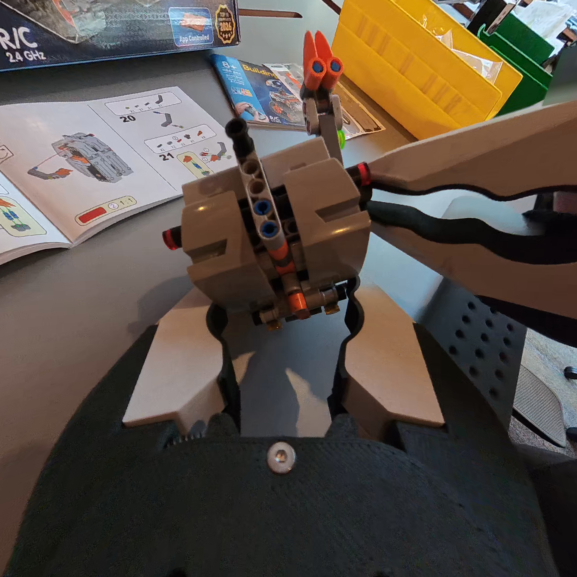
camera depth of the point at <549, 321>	9.2 centimetres
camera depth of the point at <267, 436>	15.5 centimetres
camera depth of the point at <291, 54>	39.5 centimetres
